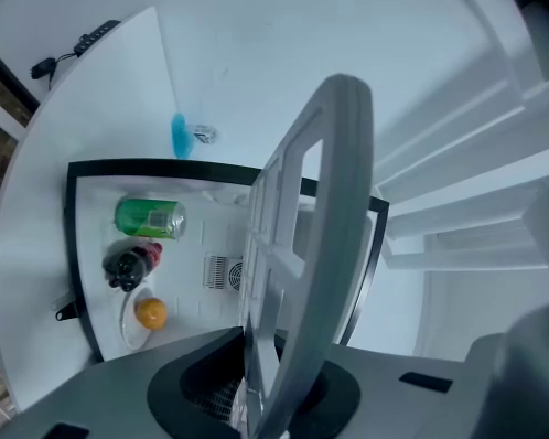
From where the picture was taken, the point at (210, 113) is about 21 inches away.
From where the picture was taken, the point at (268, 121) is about 23 inches away.
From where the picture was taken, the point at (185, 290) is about 14 inches away.
